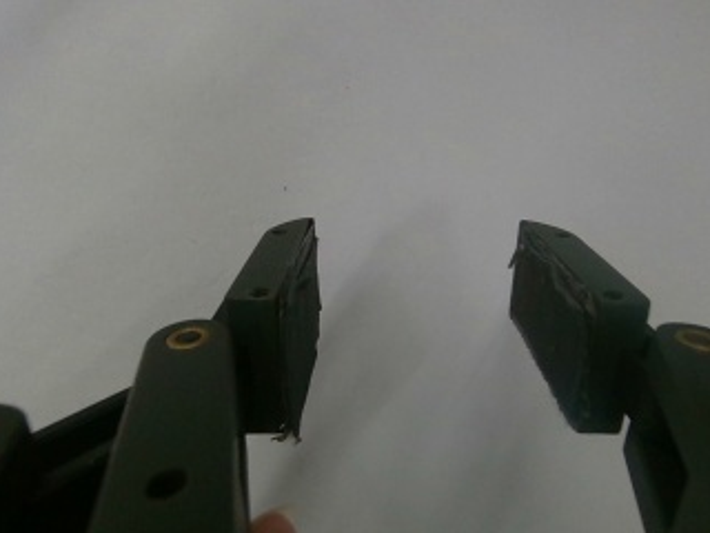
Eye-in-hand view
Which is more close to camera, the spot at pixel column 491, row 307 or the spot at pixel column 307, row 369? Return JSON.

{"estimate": "spot at pixel column 307, row 369"}

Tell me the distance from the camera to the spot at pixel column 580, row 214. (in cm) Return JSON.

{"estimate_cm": 14.0}

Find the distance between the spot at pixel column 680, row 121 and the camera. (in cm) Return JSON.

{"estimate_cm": 14.7}

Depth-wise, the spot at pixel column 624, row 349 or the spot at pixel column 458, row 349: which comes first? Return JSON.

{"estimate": "spot at pixel column 624, row 349"}

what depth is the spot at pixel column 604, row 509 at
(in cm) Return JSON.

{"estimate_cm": 12.1}

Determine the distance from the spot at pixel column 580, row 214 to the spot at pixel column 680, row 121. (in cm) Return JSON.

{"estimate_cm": 4.9}

